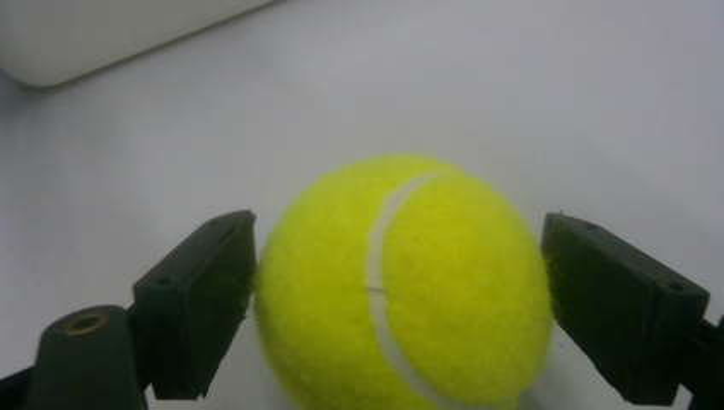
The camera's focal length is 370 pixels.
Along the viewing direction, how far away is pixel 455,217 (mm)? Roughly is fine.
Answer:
64
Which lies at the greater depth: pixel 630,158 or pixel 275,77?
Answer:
pixel 275,77
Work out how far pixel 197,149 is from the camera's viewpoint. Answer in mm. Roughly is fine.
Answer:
173
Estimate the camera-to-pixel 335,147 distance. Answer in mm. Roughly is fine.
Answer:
166
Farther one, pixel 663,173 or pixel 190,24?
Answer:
pixel 190,24
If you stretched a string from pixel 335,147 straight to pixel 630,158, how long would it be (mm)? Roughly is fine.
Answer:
123
